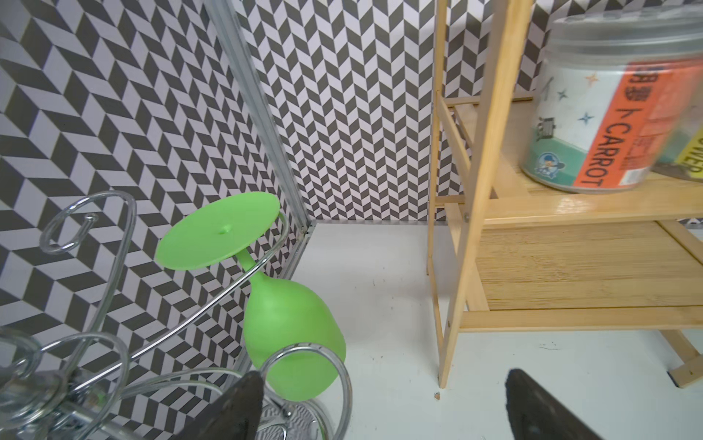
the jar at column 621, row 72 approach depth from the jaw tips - 8.2 centimetres.
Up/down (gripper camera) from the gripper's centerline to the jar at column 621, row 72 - Up.
